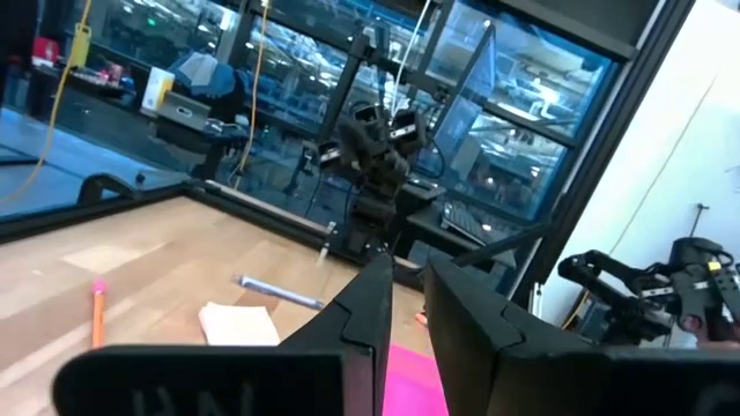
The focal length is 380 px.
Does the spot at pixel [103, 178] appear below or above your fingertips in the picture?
above

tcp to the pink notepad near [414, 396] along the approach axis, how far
approx. 23.7 cm

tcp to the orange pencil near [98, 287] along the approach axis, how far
approx. 24.2 cm

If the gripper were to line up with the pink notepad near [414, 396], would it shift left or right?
right

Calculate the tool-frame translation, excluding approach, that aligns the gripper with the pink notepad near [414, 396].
right by 3.7 cm, down by 29.4 cm

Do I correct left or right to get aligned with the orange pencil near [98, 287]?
left

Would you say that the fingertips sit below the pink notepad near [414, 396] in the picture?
no

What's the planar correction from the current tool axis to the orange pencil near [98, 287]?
left by 30.0 cm, down by 15.3 cm

